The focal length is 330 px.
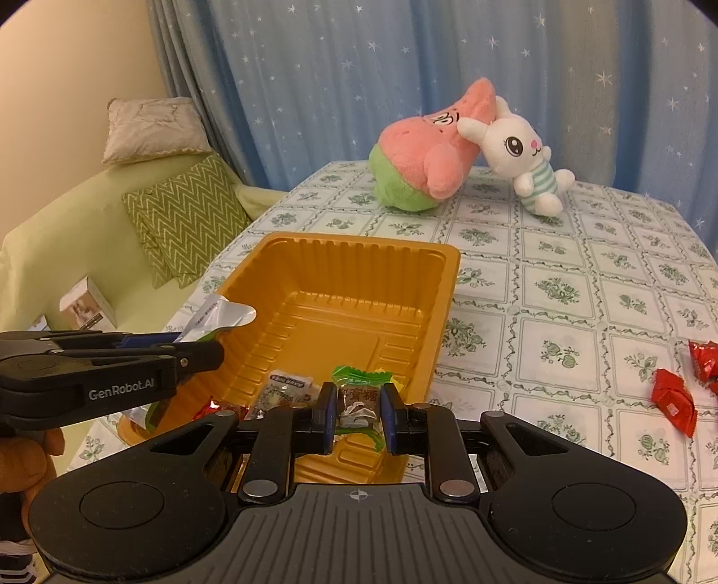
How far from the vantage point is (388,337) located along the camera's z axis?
12.60 inches

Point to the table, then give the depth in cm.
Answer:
(561, 279), 33.6 cm

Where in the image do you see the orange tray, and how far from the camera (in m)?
[442,288], 0.267 m

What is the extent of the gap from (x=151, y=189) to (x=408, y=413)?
48.22 inches

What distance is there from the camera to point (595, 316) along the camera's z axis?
289 millimetres

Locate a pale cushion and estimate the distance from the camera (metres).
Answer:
(151, 128), 0.944 metres

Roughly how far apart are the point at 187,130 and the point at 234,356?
45.82 inches

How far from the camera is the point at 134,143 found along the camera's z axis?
0.908 metres

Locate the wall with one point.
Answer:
[76,68]

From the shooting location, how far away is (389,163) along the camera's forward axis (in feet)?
1.422

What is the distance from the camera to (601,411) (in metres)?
0.219

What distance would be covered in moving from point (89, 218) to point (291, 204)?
2.873ft

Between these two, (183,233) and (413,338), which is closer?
(413,338)

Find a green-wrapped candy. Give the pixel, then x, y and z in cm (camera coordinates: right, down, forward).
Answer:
(359,395), at (0.1, 3.4, 13.3)

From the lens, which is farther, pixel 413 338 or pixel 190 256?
pixel 190 256

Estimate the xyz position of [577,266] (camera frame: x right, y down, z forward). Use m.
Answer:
(0.269, -0.054, 0.345)

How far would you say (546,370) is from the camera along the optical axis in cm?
26.1

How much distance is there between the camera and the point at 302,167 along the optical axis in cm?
114.1

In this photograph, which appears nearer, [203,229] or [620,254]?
[620,254]

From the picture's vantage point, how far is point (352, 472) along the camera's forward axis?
0.228 metres

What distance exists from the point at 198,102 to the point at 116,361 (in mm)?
1416

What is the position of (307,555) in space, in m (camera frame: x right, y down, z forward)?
(-0.008, 0.037, 0.041)
